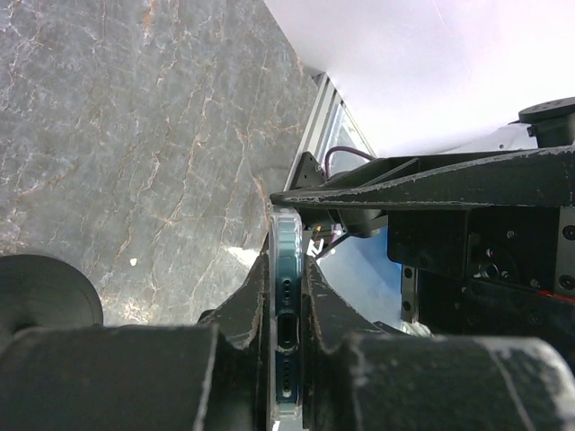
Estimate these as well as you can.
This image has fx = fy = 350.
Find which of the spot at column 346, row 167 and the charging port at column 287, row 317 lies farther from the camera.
I think the spot at column 346, row 167.
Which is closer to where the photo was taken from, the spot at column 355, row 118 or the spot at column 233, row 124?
The spot at column 233, row 124 is closer.
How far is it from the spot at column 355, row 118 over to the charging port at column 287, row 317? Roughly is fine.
My estimate is 75 centimeters.
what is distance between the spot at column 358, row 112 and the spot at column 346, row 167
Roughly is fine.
~14 centimeters
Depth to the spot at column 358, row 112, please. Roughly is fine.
It's 76 centimeters away.
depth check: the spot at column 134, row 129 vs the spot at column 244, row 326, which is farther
Looks like the spot at column 134, row 129.
